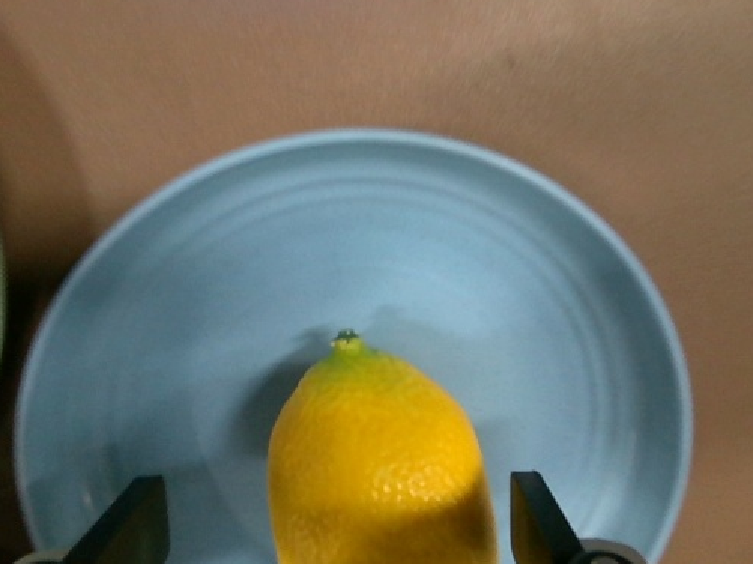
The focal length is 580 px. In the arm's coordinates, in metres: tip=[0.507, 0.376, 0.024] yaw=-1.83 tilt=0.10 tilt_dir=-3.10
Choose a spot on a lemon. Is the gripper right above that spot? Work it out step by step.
Lemon: pixel (381, 506)
Where the gripper would land: (340, 480)
Error right in the picture ≈ 0.010 m
Error up in the picture ≈ 0.014 m, after correcting for the viewing angle (in raw pixels, the point is below the landing spot)
Picture right, in the arm's axes = (cos(yaw), sin(yaw)) = (cos(-1.83), sin(-1.83)) = (-0.256, -0.967)
Picture up, in the arm's axes = (-sin(yaw), cos(yaw)) = (0.967, -0.256)
Move = error right * picture right + error up * picture up = 0.010 * (-0.256, -0.967) + 0.014 * (0.967, -0.256) = (0.011, -0.013) m
New position = tip + move = (0.507, 0.376) + (0.011, -0.013) = (0.518, 0.363) m
Distance to move = sqrt(0.011^2 + (-0.013)^2) = 0.017 m
Lined up (within 0.02 m)? 0.017 < 0.02, so yes
